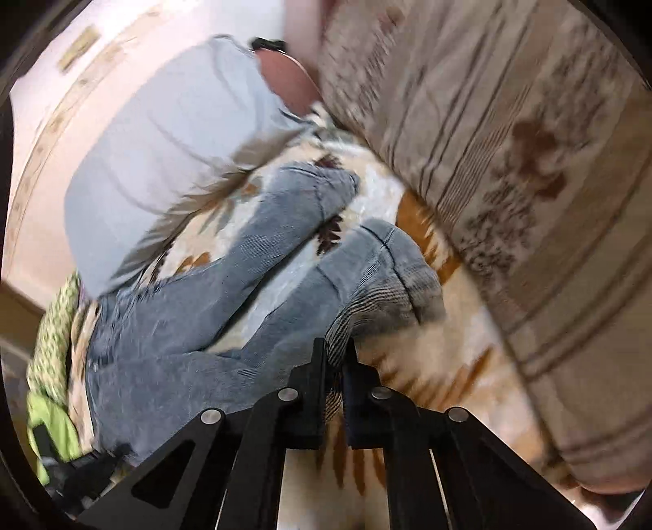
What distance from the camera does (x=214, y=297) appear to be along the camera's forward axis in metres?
0.294

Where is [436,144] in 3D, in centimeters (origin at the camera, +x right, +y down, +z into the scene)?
(10.2, -13.0, 20.3)

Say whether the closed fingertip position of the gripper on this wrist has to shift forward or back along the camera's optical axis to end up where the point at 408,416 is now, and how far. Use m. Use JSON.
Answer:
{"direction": "back", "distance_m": 0.062}

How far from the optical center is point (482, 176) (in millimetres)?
160

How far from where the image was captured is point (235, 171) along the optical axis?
0.399 m

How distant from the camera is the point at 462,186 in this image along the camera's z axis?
184mm

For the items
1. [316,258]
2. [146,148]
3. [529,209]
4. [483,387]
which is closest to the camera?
[529,209]

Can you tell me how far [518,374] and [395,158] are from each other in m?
0.264

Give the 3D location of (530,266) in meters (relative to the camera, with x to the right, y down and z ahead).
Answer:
(0.136, -0.008, 0.131)

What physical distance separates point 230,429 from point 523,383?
0.196 meters

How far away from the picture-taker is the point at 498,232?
0.156 metres

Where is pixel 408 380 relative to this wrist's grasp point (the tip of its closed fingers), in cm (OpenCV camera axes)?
(6.0, 4.2, 5.0)

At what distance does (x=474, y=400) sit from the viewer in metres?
0.151

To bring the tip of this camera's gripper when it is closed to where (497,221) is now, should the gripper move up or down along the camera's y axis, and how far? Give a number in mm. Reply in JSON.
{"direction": "up", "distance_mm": 80}

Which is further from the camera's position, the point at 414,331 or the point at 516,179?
the point at 414,331

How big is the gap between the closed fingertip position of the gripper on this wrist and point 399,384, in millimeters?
87

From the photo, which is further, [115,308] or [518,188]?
[115,308]

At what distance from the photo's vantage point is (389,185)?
0.960 ft

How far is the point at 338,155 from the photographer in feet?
1.178

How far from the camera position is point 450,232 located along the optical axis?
21.2 cm

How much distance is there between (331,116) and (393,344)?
44.3 centimetres

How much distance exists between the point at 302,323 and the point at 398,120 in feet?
0.819

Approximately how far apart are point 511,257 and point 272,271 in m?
0.251

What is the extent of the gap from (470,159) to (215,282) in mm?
311

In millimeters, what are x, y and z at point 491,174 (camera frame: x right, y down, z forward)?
(123, -80, 152)

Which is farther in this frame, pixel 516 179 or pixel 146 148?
pixel 146 148

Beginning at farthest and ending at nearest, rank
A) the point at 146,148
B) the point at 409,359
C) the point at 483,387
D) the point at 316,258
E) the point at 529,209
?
the point at 146,148
the point at 316,258
the point at 409,359
the point at 483,387
the point at 529,209
